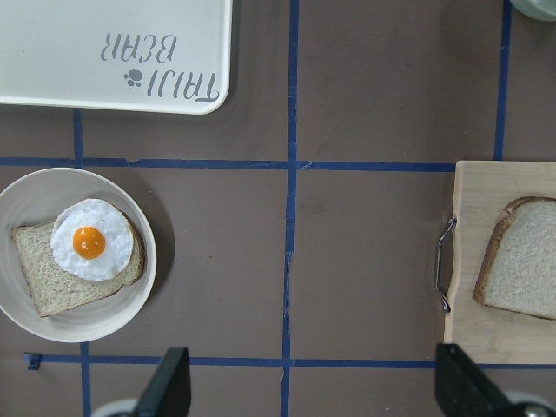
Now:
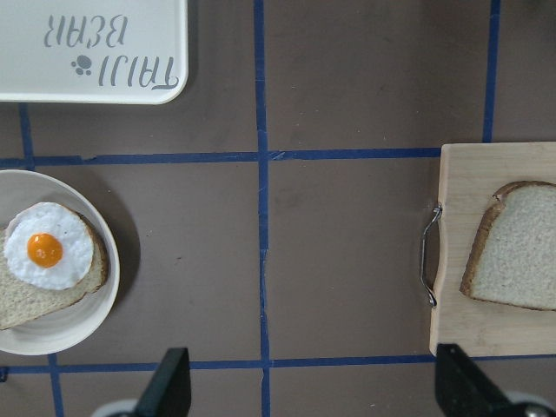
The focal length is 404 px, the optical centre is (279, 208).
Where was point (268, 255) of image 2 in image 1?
[292, 258]
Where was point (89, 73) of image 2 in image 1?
[139, 85]
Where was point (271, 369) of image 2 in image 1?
[291, 368]
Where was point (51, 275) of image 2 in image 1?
[93, 267]
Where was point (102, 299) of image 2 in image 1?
[136, 292]
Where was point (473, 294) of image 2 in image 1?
[485, 301]
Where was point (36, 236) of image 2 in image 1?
[83, 229]
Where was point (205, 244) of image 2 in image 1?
[235, 245]
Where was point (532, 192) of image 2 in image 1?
[539, 207]
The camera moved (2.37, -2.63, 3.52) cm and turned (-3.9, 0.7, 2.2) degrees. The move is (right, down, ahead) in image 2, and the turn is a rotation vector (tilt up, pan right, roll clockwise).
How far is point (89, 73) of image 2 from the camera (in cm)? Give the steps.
Match in image 1: (139, 85)
Lens distortion: small
Without the rotation = (139, 85) rotated by (3.9, -0.7, -2.2) degrees = (125, 59)
Parallax in x = 125 − 89 = 36 px
Pixels from centre = 125 − 279 = -154 px
Depth = (focal length × move right − pixels from centre × move ahead) ÷ parallax = (404 × 2.37 − (-154) × 3.52) ÷ 36 = (957.48 − (-542.08)) ÷ 36 = 1499.56 ÷ 36 = 41.7 cm
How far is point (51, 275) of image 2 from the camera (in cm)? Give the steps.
Match in image 1: (93, 267)
Lens distortion: small
Without the rotation = (93, 267) rotated by (3.9, -0.7, -2.2) degrees = (90, 247)
Parallax in x = 90 − 51 = 39 px
Pixels from centre = 90 − 279 = -189 px
Depth = (focal length × move right − pixels from centre × move ahead) ÷ parallax = (404 × 2.37 − (-189) × 3.52) ÷ 39 = (957.48 − (-665.28)) ÷ 39 = 1622.76 ÷ 39 = 41.6 cm
